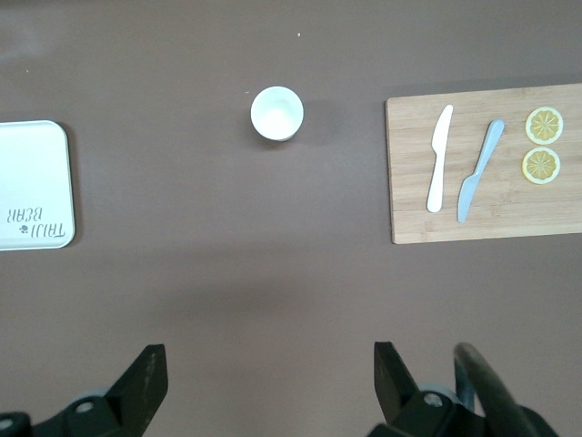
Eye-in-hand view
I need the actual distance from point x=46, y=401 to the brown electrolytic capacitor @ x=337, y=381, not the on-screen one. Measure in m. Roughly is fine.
Brown electrolytic capacitor not found.

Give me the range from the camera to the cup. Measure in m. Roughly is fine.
0.55 m.

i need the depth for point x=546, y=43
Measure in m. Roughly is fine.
0.56 m.

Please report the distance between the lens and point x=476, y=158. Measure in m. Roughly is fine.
0.57 m.

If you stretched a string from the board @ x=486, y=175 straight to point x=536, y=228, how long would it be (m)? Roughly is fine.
0.12 m.

